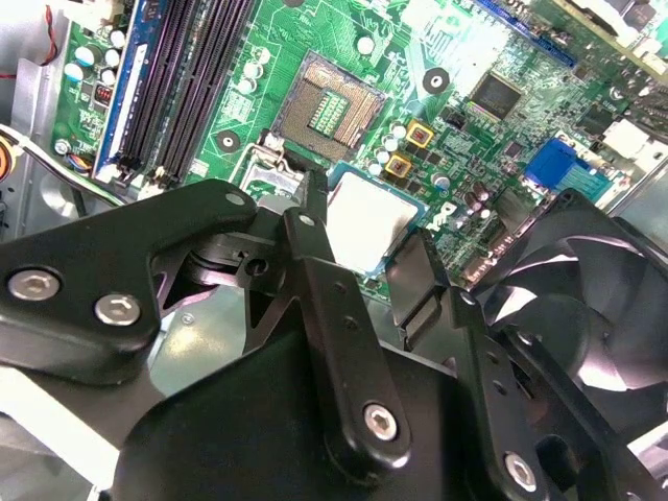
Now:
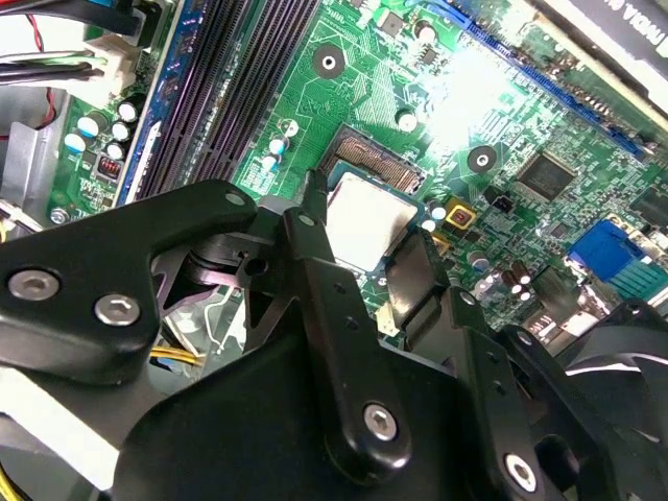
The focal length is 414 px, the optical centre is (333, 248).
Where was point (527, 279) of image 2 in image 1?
[485, 196]
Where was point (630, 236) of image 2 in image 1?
[579, 153]
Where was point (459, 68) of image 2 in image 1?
out of view
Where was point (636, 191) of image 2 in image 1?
[580, 109]
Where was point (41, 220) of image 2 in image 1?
[46, 150]
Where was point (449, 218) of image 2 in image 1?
[409, 137]
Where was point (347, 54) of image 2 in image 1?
out of view
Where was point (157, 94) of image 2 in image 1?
[140, 13]
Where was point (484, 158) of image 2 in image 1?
[438, 79]
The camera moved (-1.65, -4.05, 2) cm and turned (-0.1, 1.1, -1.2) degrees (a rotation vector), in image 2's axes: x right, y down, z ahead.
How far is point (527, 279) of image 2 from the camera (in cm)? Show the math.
Match in image 1: (485, 196)
Lens distortion: small
With the camera's turn undone = (485, 196) rotated by (0.1, -1.1, 1.2) degrees = (477, 199)
Disparity in y = 199 − 279 = -80 px
Pixels from centre = 199 − 248 = -49 px
Depth = (focal length × move down − pixels from centre × move ahead) ÷ disparity = (414 × (-4.05) − (-49) × 2) ÷ (-80) = (-1676.7 − (-98)) ÷ (-80) = -1578.7 ÷ (-80) = 19.7 cm
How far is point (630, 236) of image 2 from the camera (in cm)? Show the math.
Match in image 1: (579, 153)
Lens distortion: small
With the camera's turn undone = (579, 153) rotated by (0.1, -1.1, 1.2) degrees = (570, 158)
Disparity in y = 158 − 236 = -78 px
Pixels from centre = 158 − 248 = -90 px
Depth = (focal length × move down − pixels from centre × move ahead) ÷ disparity = (414 × (-4.05) − (-90) × 2) ÷ (-78) = (-1676.7 − (-180)) ÷ (-78) = -1496.7 ÷ (-78) = 19.2 cm
